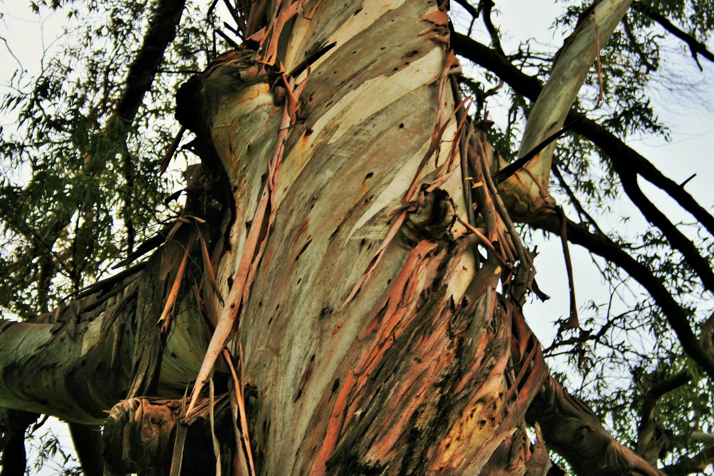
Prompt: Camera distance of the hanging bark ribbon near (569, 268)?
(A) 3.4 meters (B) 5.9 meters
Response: (A) 3.4 meters

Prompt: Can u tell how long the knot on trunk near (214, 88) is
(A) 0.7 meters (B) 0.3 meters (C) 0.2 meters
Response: (B) 0.3 meters

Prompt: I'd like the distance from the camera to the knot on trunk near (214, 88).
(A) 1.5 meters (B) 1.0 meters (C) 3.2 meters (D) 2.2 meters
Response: (C) 3.2 meters

